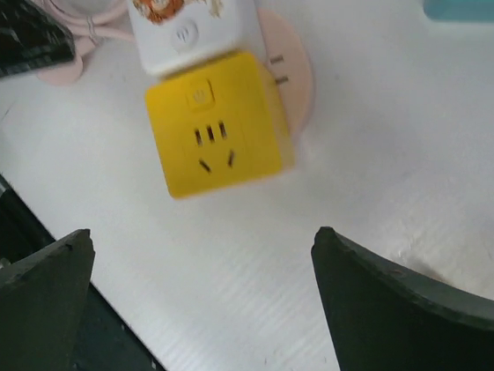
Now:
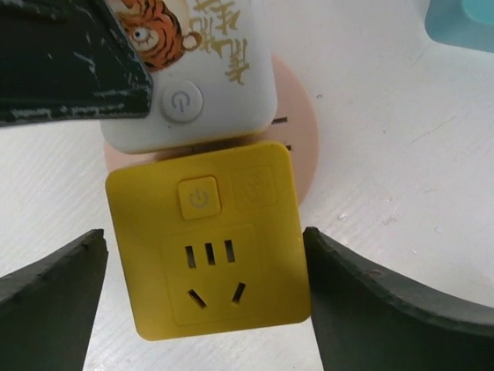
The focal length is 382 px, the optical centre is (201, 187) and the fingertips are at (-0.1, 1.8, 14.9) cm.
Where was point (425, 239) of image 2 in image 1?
[438, 188]
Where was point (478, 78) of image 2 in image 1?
[477, 47]
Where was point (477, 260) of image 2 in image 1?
[490, 206]
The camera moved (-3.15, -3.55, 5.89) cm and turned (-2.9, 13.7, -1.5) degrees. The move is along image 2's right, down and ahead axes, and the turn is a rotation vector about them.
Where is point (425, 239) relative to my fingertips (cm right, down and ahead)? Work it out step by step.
In image 1: (438, 188)
Lens distortion: small
With the camera's turn undone = (438, 188) rotated by (2.9, -13.7, 1.5) degrees = (326, 174)
Parallax in x = 326 - 425 = -99 px
Pixels from centre = 326 - 201 = 125 px
Depth = (focal length · move right - pixels from centre · move ahead) / parallax = (382 · (-3.15) - 125 · 5.89) / (-99) = (-1203.3 - 736.25) / (-99) = -1939.55 / (-99) = 19.6 cm
Right of the camera ≈ 11.7 cm
Down from the camera ≈ 2.7 cm
From the fingertips = (right, down, depth) - fingertips = (11.7, 2.7, 19.6) - (-0.1, 1.8, 14.9) = (11.8, 0.9, 4.7) cm
Would the fingertips close on that exact spot? no
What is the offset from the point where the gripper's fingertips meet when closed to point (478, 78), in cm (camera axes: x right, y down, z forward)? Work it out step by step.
In image 1: (477, 47)
Lens distortion: small
With the camera's turn undone = (477, 47) rotated by (2.9, -13.7, 1.5) degrees = (363, 50)
Parallax in x = 363 - 478 = -115 px
Pixels from centre = 363 - 201 = 162 px
Depth = (focal length · move right - pixels from centre · move ahead) / parallax = (382 · (-3.15) - 162 · 5.89) / (-115) = (-1203.3 - 954.18) / (-115) = -2157.48 / (-115) = 18.8 cm
Right of the camera ≈ 13.8 cm
Down from the camera ≈ -5.4 cm
From the fingertips = (right, down, depth) - fingertips = (13.8, -5.4, 18.8) - (-0.1, 1.8, 14.9) = (13.9, -7.2, 3.9) cm
Would the fingertips close on that exact spot? no
